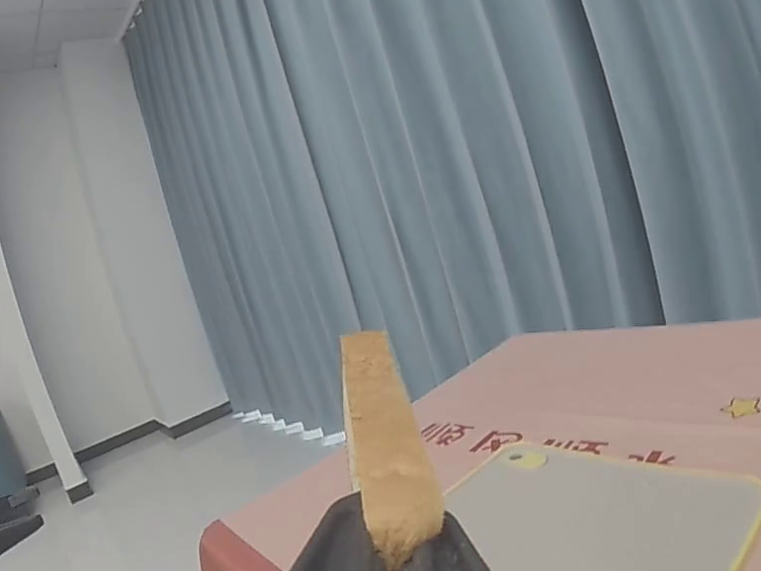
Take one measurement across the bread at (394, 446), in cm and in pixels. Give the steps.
Actual size ~ 1.5 cm
Edges: (348, 460), (421, 438)
Size in pixels = sqrt((421 - 348)**2 + (460 - 438)**2) = 76 px
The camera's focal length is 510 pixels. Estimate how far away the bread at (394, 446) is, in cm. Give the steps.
Distance = focal length * actual size / size in pixels = 510 * 1.5 / 76 = 10.1 cm
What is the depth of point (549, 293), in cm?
138.9
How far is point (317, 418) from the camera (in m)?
2.580
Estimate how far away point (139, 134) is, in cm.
342.9
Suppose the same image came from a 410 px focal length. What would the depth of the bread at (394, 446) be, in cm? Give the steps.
Distance = focal length * actual size / size in pixels = 410 * 1.5 / 76 = 8.1 cm
